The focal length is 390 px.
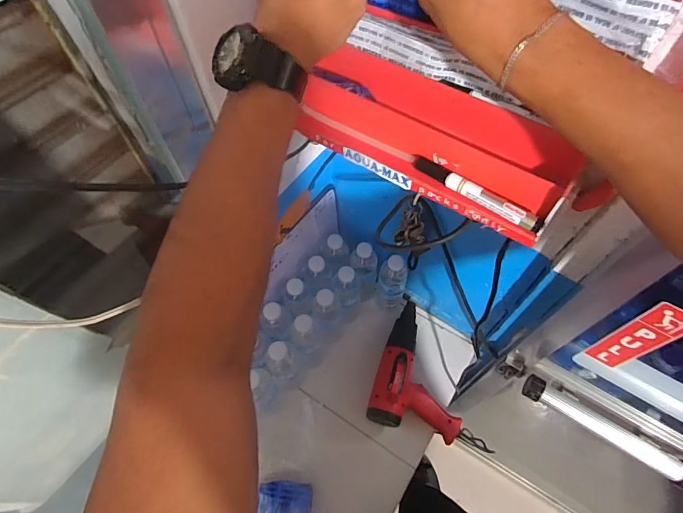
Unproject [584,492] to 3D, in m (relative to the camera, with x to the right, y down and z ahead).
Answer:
(0.953, 0.923, 1.453)

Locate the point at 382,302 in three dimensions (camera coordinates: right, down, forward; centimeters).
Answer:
(9.8, 10.7, 90.5)

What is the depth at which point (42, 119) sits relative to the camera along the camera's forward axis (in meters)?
0.595

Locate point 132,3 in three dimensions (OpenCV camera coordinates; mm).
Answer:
(-162, -198, 322)

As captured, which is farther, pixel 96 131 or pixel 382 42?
pixel 96 131

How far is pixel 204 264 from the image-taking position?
0.284 m

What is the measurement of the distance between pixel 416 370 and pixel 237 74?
74.2 centimetres

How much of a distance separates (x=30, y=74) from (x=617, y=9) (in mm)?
678

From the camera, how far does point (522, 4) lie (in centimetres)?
24.7

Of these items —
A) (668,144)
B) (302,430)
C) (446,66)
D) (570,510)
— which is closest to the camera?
(668,144)

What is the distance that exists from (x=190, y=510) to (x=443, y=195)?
33.0 centimetres

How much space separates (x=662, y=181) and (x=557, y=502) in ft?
5.577

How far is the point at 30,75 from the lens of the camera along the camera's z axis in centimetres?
55.8

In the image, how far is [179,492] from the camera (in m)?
0.237

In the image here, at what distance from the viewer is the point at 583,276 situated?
0.503 metres

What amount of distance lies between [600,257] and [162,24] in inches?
20.91

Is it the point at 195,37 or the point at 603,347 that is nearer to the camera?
the point at 195,37

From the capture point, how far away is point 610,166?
24.7 centimetres

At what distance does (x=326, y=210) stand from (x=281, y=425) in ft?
1.442

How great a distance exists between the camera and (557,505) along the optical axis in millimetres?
1425

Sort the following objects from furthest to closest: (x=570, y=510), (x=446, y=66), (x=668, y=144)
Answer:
(x=570, y=510), (x=446, y=66), (x=668, y=144)

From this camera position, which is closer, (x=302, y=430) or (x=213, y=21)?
(x=213, y=21)

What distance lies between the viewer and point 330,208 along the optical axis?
0.792 meters
